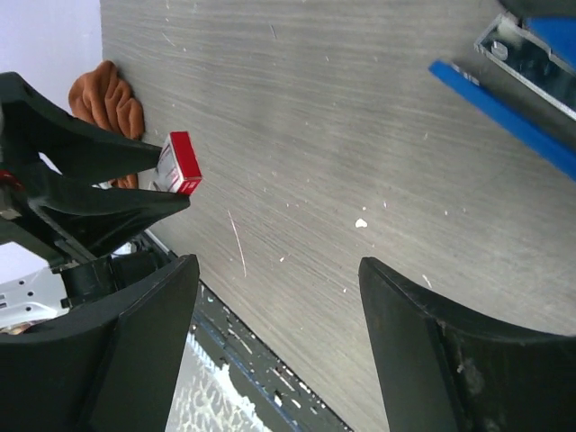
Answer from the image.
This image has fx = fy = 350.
Are my fingertips within 0.08 metres of the red-and-white cardboard box at pixel (176, 175)? Return a boolean.

False

